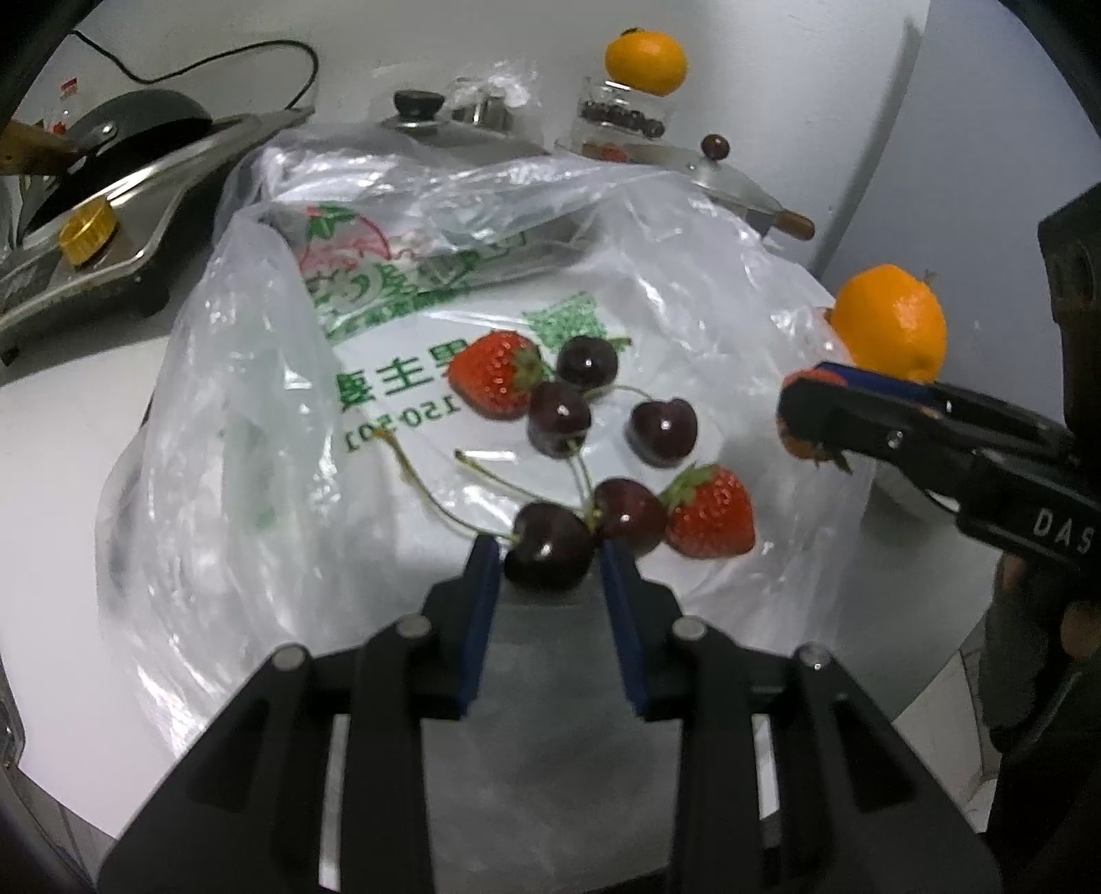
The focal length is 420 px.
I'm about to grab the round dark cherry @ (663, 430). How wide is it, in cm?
3.0 cm
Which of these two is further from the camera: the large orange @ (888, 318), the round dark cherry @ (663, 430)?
the large orange
